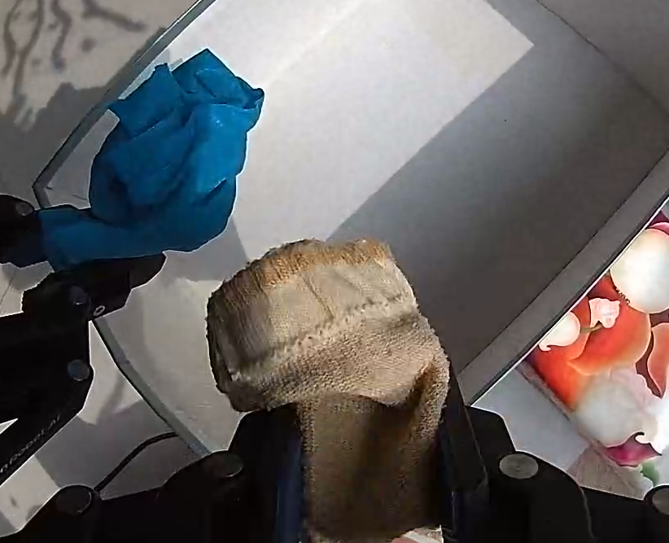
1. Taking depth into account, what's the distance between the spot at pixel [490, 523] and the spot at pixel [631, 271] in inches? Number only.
6.1
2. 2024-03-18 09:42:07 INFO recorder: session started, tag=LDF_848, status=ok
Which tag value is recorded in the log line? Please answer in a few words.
The tag is LDF_848.
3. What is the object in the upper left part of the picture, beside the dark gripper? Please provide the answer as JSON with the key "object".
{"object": "crumpled piece of blue, thin, flexible material"}
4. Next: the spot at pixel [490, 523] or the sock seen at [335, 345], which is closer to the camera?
spot at pixel [490, 523]
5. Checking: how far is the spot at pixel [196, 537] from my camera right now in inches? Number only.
2.5
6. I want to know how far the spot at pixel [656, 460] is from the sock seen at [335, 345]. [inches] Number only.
6.8
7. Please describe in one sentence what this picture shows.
Black robotic grippers hold a tan knitted fabric item and a crumpled blue item over a pale, shallow container, with a colourful floral print visible at the right.
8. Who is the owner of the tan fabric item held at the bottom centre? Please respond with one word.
Unknown
